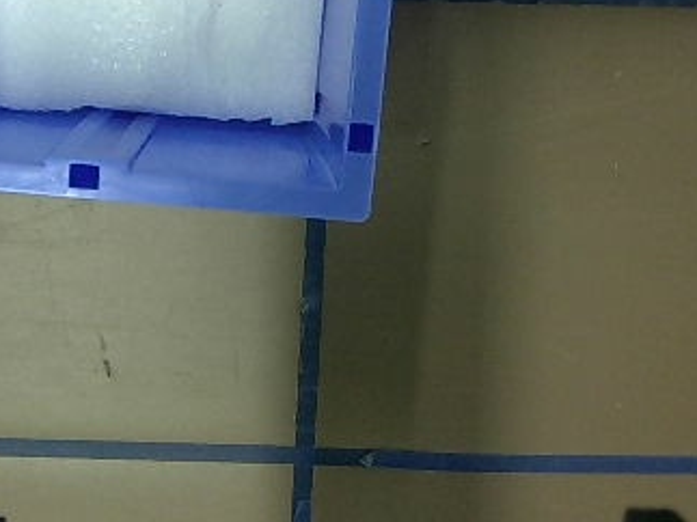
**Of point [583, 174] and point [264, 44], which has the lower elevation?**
point [583, 174]

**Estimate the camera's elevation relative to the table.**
486 mm

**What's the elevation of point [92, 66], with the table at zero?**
35 mm

